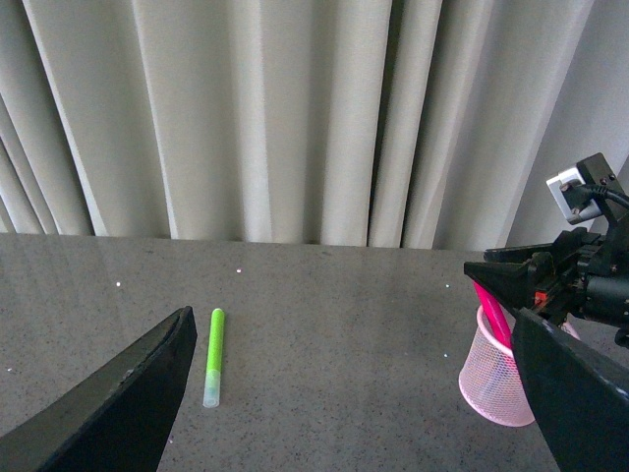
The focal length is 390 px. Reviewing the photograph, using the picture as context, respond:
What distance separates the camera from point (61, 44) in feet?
1.602

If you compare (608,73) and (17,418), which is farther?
(608,73)

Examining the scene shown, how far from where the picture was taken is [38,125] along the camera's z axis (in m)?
0.547

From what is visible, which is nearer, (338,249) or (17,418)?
(17,418)

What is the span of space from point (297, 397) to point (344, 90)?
0.396m

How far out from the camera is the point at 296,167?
60.7 centimetres

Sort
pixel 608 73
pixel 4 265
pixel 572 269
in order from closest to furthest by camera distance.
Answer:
1. pixel 572 269
2. pixel 608 73
3. pixel 4 265

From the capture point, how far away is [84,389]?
69 mm

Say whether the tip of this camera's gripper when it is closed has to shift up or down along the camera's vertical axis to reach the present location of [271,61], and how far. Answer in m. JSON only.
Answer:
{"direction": "up", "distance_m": 0.254}

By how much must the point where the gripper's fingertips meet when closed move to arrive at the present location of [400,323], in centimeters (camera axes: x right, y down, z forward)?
(10.4, 8.6, 41.3)

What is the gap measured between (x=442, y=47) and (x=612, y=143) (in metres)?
0.295

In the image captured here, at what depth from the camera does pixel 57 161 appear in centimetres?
58.4

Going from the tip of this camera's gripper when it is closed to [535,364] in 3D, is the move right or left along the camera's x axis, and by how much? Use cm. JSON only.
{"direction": "right", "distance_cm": 4.2}

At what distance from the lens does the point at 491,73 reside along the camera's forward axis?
55.1 cm

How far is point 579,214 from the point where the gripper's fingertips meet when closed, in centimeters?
27.1

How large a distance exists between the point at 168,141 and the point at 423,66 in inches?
14.35

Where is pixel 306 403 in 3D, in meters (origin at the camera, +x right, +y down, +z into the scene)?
(-0.009, 0.166, 0.402)

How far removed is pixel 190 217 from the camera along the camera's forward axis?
2.122 ft

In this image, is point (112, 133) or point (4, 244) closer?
point (112, 133)

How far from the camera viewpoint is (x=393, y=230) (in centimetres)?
65.7

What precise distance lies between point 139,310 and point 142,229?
22.0cm

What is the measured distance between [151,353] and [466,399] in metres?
0.417

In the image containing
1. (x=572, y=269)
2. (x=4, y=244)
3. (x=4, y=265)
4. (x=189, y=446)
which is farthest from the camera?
(x=4, y=244)

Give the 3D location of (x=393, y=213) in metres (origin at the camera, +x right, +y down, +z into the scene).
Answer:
(0.128, -0.045, 0.636)

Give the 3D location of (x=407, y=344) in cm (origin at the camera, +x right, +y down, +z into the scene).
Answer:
(11.4, 12.7, 48.1)

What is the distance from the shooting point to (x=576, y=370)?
0.255 ft

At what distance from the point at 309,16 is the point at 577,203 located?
1.273 feet
